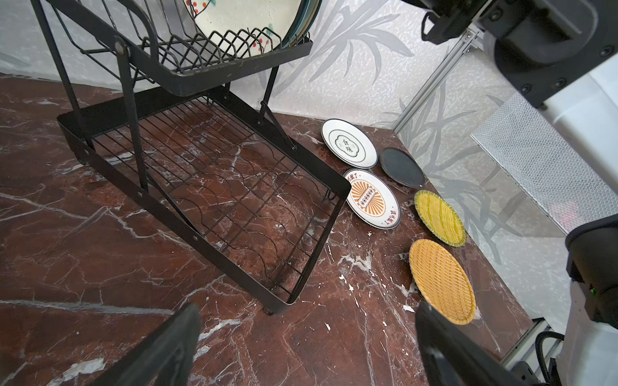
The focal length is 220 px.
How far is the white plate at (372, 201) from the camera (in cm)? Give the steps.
Actual size ~ 18.1 cm
Edges: (344, 174), (398, 224)
Size in the image = sqrt((398 - 344)**2 + (224 - 174)**2) = 74 px
Depth = focal length * actual size / size in the image = 220 * 18.1 / 74 = 53.8 cm
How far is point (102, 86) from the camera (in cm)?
45.2
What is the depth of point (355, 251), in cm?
46.4
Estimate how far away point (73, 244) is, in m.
0.280
